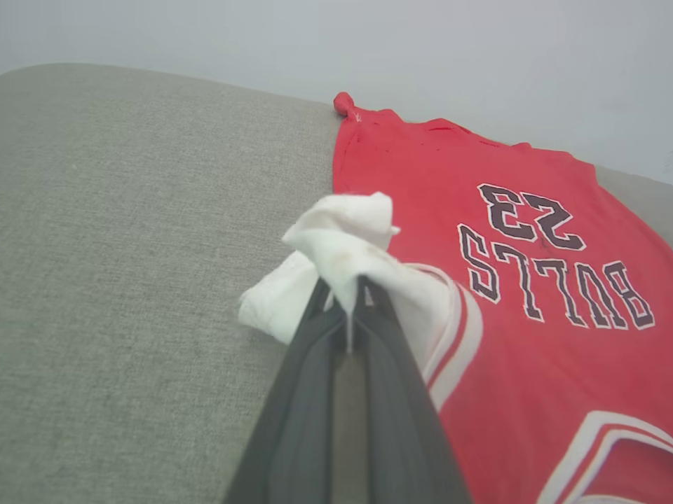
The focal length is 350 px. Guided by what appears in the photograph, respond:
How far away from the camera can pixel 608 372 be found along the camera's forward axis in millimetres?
198

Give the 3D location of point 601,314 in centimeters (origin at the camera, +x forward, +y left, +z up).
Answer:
(22.9, -18.9, -4.5)

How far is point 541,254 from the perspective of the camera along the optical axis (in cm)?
26.6

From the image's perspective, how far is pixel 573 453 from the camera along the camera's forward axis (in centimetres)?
15.9

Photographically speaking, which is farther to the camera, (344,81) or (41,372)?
(344,81)

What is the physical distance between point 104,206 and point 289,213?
0.388 ft

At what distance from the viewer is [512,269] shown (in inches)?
9.66

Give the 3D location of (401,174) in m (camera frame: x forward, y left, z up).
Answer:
(0.315, -0.060, 0.073)

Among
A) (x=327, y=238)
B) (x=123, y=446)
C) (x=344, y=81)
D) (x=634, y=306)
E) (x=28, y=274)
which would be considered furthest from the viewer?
(x=344, y=81)

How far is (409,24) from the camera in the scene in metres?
0.521

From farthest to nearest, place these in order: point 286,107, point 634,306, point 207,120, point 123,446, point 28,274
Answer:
point 286,107 > point 207,120 > point 634,306 > point 28,274 > point 123,446

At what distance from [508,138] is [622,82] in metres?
0.218

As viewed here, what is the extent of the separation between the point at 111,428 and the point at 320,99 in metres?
0.575

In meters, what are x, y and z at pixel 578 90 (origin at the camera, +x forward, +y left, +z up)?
(0.573, -0.442, 0.296)

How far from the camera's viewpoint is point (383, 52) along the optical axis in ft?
1.797

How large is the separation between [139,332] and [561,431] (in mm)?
219

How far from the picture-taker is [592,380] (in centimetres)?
19.2

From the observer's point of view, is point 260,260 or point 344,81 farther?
point 344,81

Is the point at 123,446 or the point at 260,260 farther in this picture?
the point at 260,260

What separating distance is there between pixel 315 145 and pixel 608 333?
28.5 cm

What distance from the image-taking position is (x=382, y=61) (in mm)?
558

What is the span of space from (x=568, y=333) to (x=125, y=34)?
2.377 feet

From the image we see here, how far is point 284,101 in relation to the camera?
16.41 inches
